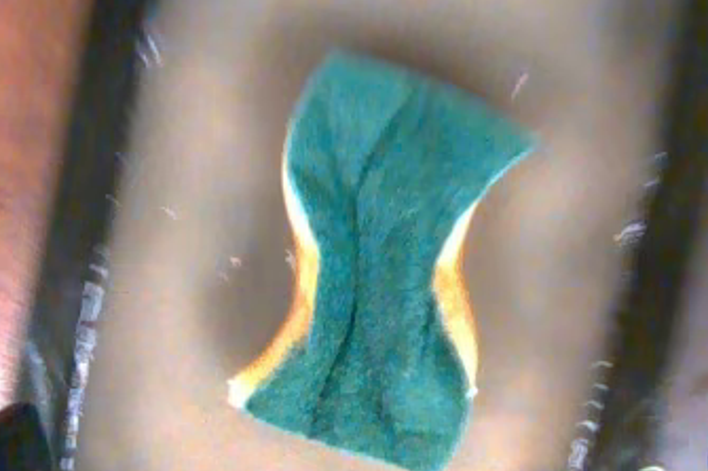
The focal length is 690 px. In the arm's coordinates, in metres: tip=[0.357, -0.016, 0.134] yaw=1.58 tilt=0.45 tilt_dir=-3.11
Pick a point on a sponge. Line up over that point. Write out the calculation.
Sponge: pixel (381, 269)
Where the gripper would land: (386, 310)
Offset right in the image ~ -0.001 m
Offset up in the image ~ 0.012 m
Image right, in the arm's axes = (cos(yaw), sin(yaw)) = (cos(1.58), sin(1.58)) = (-0.009, 1.000)
Image up, in the arm's axes = (-sin(yaw), cos(yaw)) = (-1.000, -0.009)
Move = offset right * image right + offset up * image up = -0.001 * (-0.009, 1.000) + 0.012 * (-1.000, -0.009) = (-0.012, -0.001) m
Goal = tip + move = (0.357, -0.016) + (-0.012, -0.001) = (0.345, -0.017) m
Distance to move = sqrt((-0.012)**2 + (-0.001)**2) = 0.012 m
Lined up already (within 0.02 m)? 0.012 < 0.02, so yes
